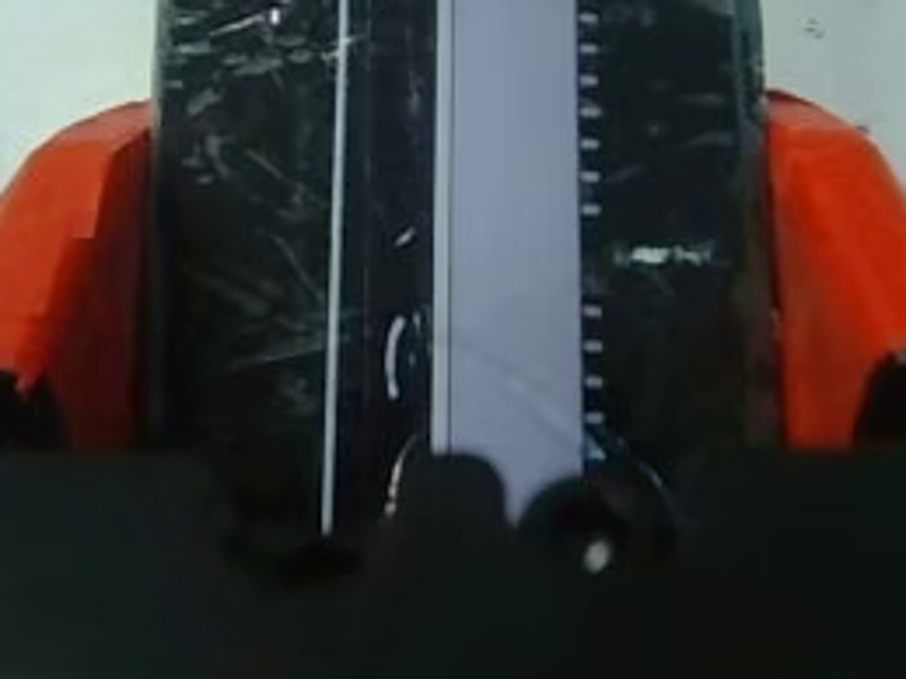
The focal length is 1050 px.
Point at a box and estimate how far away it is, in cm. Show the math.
Pixel: (459, 96)
Edges: (159, 133), (760, 133)
Span in pixels = 760 - 159 = 601 px
Actual span ≈ 5.8 cm
Distance = focal length · actual span / span in pixels = 1050 · 5.8 / 601 = 10.1 cm
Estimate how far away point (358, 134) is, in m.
0.100
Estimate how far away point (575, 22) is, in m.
0.101
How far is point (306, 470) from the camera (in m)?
0.092
